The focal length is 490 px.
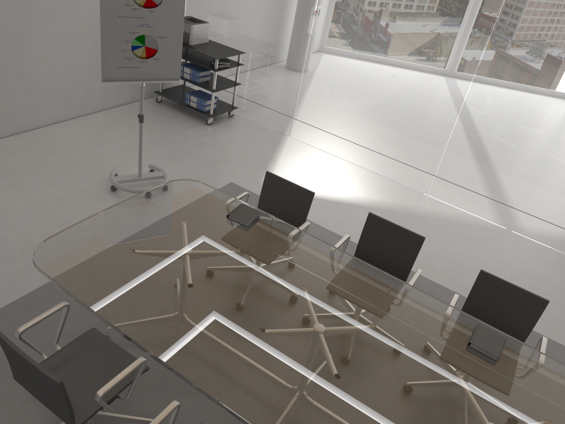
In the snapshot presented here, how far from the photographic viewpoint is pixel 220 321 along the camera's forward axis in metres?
2.44

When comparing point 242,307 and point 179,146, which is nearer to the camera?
point 242,307

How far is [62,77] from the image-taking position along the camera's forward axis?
5.29 metres

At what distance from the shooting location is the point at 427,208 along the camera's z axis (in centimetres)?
532

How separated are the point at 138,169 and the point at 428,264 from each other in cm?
281

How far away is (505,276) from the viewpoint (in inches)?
177

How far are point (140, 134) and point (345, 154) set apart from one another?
2.57 m

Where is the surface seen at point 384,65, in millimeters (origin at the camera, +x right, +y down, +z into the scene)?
(1099, -1582, 5285)

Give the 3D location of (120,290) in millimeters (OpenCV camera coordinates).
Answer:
(-828, 398, 2492)

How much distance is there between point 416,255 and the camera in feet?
10.9

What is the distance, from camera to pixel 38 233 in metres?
3.86

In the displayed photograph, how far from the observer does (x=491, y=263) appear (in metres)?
4.65

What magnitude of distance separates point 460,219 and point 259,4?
340cm

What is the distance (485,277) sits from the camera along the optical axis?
3075 millimetres

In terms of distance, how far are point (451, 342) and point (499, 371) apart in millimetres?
264

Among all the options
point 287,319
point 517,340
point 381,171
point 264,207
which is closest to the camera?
point 287,319

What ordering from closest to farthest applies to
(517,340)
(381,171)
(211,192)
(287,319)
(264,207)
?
(287,319), (517,340), (211,192), (264,207), (381,171)

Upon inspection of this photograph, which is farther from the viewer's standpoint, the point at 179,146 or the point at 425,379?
the point at 179,146

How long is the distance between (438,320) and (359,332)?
0.51m

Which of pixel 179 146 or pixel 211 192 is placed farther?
pixel 179 146

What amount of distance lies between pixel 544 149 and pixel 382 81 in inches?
70.2

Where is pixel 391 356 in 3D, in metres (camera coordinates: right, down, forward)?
(0.54, 0.72, 2.44)

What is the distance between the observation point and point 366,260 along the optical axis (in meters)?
3.54
